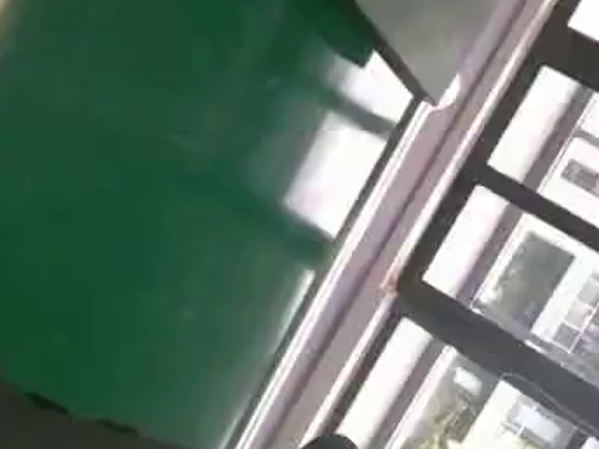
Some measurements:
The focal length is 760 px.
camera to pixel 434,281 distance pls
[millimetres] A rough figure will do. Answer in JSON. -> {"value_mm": 3019}
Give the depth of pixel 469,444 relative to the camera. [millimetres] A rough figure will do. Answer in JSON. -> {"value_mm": 2937}
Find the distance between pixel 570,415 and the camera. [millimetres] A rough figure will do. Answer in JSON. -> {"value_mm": 2710}
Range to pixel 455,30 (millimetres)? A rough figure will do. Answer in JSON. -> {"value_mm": 796}
